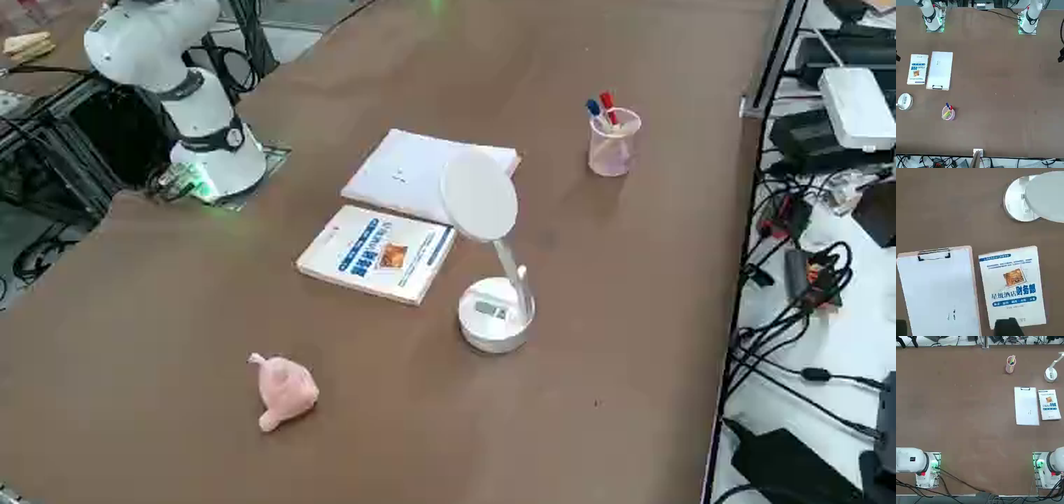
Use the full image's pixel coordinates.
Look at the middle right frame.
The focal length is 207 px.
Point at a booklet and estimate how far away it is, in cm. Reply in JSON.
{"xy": [1013, 287], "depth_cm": 61.1}
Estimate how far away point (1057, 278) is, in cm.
61.8
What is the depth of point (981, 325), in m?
0.654
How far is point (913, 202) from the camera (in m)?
0.586
